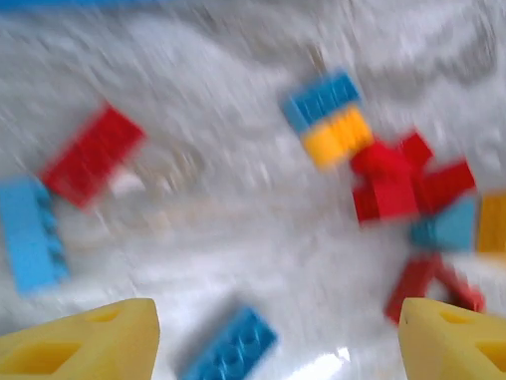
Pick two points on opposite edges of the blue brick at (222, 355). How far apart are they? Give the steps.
Physical size ~ 3.3 cm
Opposite edges: (209, 344), (247, 376)
Size in the image = sqrt((247 - 209)**2 + (376 - 344)**2) = 50 px
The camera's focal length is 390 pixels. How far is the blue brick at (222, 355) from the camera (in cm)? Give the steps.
Depth = focal length * physical size / size in the image = 390 * 3.3 / 50 = 25.7 cm
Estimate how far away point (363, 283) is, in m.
0.322
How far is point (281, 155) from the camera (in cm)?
32.1
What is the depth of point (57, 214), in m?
0.251
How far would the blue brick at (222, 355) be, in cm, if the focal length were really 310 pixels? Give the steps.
Depth = focal length * physical size / size in the image = 310 * 3.3 / 50 = 20.5 cm
